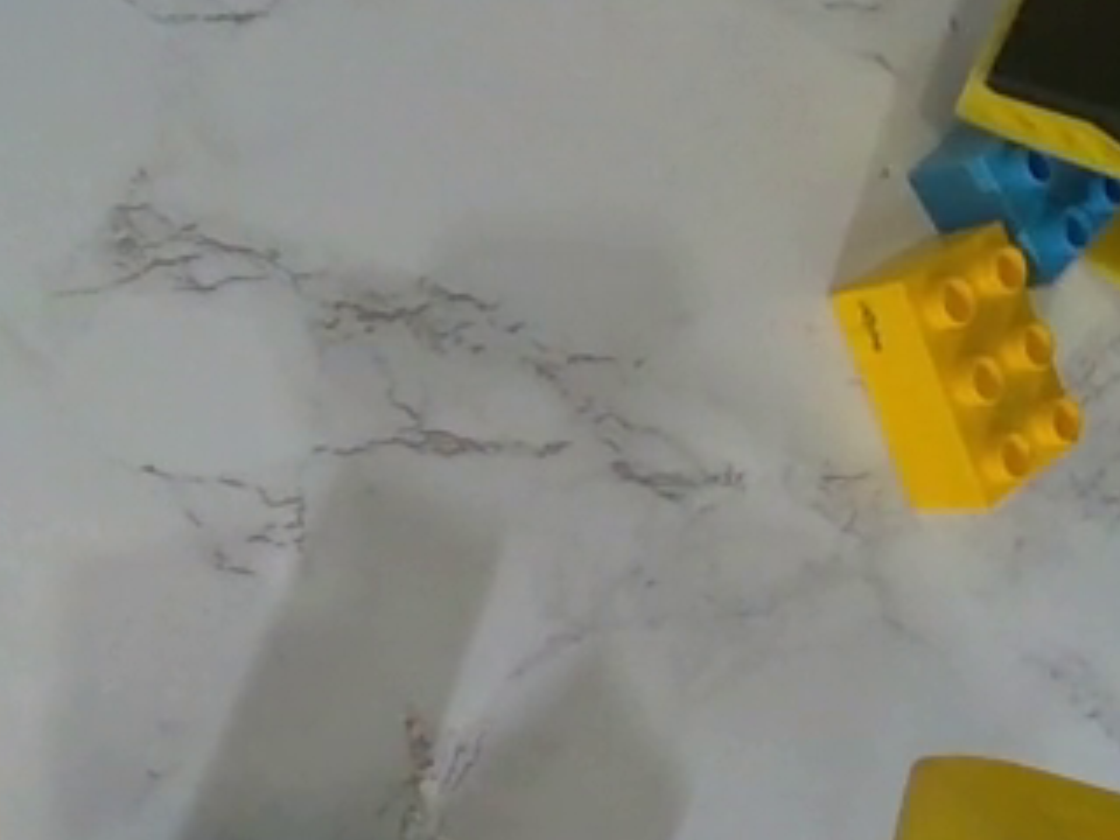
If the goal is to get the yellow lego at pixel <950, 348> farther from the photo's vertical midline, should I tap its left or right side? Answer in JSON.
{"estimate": "left"}

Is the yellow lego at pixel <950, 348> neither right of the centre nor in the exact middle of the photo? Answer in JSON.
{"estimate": "no"}

